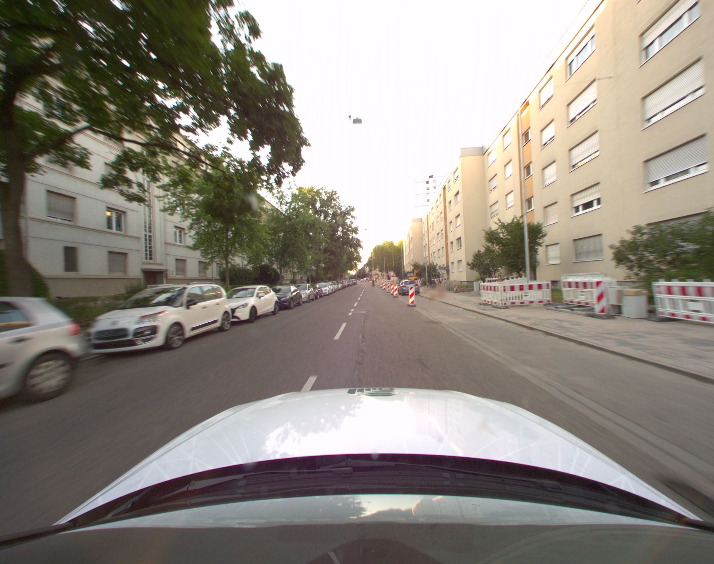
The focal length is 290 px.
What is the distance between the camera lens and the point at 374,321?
10.6 meters

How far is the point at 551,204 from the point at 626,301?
13.5m

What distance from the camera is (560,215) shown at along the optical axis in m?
18.3

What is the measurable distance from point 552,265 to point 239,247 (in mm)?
22851

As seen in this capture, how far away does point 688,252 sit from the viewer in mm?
9743

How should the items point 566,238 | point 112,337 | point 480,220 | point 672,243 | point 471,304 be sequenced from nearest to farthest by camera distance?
point 112,337 → point 672,243 → point 471,304 → point 566,238 → point 480,220

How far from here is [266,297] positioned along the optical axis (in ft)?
42.9

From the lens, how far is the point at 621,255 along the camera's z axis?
10.4 m

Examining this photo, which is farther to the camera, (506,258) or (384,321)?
(506,258)

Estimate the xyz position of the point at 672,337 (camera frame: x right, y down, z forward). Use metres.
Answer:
(6.57, 1.14, 5.73)

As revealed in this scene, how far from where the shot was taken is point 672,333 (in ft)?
20.0

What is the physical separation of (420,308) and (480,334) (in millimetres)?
7512

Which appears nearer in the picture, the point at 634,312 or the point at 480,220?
the point at 634,312

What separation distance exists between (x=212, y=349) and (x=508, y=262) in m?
18.1

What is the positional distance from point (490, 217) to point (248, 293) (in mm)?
26967

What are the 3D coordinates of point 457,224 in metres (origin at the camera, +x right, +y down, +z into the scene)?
(12.82, -7.17, 36.04)

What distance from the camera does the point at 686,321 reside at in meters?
7.29

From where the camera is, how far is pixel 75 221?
18.3 m

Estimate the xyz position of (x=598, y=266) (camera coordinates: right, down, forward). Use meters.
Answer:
(13.21, -0.81, 15.19)

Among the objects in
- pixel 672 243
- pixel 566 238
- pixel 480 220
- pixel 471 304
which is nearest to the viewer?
pixel 672 243

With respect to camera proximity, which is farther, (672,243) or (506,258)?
(506,258)

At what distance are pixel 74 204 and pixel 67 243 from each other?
2551 millimetres

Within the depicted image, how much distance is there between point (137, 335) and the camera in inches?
255
